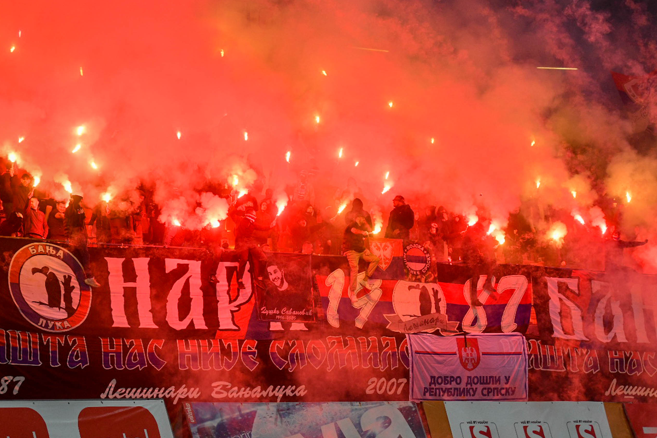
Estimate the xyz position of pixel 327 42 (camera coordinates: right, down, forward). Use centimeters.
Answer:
(-1, -306, 2500)

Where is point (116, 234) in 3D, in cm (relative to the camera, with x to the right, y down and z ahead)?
(-277, 20, 1870)

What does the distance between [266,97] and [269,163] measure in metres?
1.39

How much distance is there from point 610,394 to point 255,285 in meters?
5.62

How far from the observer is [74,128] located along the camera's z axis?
21.7 meters

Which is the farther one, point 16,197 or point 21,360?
point 16,197

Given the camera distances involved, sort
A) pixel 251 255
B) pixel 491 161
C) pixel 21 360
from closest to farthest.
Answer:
pixel 21 360 < pixel 251 255 < pixel 491 161

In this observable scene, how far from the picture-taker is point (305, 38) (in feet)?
81.4

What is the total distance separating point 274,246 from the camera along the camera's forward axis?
18.9 meters

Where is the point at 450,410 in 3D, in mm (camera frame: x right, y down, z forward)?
(1461, 2290, 17238)

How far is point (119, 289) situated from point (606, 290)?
25.0 feet

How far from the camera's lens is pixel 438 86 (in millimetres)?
25953

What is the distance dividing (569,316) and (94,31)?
859 centimetres

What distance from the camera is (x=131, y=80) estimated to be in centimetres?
2255

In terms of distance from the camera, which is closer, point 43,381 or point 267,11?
point 43,381

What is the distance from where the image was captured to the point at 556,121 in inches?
1051

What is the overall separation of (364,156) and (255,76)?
2479 mm

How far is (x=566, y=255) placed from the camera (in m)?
23.3

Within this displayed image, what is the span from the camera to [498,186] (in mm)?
25568

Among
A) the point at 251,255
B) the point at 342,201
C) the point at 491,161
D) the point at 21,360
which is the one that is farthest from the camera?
the point at 491,161

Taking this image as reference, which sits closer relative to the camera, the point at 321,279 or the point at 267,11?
the point at 321,279

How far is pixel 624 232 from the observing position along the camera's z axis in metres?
25.5

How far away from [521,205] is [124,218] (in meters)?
8.60
